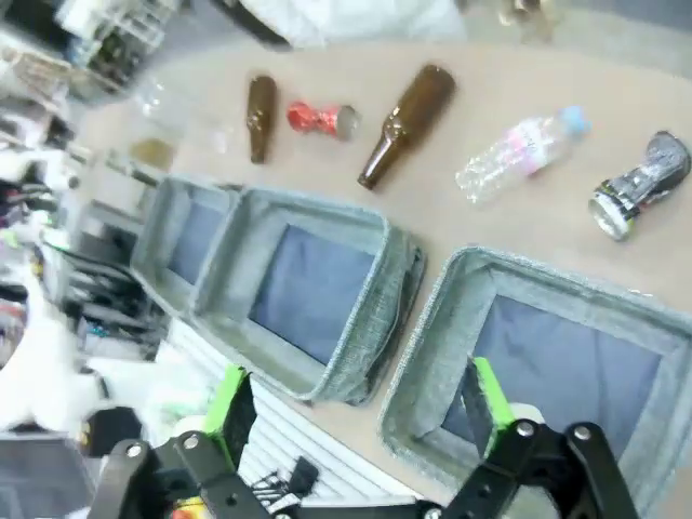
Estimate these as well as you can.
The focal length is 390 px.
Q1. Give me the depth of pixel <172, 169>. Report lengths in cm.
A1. 91.6

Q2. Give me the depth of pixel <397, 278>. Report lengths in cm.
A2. 43.3

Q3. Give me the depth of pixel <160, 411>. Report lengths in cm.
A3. 81.8

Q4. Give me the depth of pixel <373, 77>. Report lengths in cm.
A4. 60.0

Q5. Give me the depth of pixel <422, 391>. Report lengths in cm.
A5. 41.8

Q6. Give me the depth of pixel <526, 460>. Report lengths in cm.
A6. 8.3

